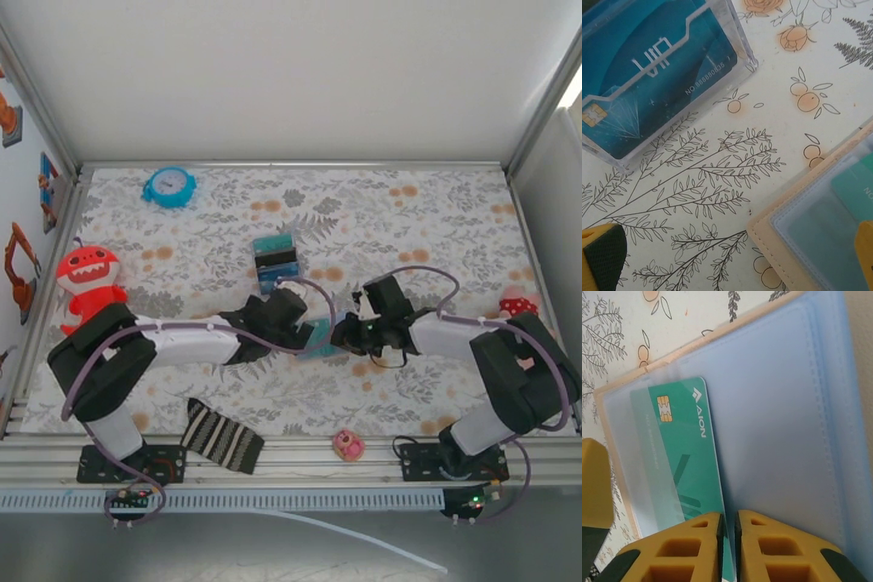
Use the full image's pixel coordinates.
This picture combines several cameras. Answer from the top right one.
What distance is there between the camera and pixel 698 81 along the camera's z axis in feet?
0.444

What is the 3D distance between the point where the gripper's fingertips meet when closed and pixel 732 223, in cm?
3.4

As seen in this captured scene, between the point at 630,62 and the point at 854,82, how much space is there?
0.122m

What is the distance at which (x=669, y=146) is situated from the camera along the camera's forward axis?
145mm

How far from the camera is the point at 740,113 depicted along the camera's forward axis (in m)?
0.142

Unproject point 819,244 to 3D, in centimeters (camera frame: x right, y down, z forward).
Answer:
(4.3, 4.7, 11.1)

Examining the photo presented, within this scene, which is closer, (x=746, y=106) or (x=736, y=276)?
(x=736, y=276)

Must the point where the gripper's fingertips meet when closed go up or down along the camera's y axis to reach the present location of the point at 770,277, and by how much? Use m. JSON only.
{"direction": "down", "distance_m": 0.030}

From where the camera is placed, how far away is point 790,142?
0.132 m

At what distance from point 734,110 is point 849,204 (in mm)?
80

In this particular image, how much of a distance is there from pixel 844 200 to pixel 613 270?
4.06 inches

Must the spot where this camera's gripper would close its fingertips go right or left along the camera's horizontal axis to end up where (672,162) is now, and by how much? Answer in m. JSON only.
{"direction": "left", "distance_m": 0.037}

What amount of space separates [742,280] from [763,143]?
72 millimetres

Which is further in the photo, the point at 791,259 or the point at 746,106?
the point at 746,106

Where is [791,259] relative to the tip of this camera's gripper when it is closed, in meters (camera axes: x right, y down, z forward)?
(0.026, 0.020, 0.020)

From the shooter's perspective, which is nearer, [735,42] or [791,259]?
[791,259]

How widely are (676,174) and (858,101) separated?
0.111 meters

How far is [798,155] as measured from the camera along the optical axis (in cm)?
13.0

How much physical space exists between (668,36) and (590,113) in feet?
0.180

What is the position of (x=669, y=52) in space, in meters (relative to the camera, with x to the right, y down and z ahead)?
(-0.030, -0.047, 0.122)

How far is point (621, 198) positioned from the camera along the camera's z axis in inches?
5.61

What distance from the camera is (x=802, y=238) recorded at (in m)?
0.113

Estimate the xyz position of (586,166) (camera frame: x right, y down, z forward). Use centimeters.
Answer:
(-8.9, 1.3, 15.3)

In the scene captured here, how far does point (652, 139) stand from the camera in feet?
0.464

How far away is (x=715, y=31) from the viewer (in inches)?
4.93
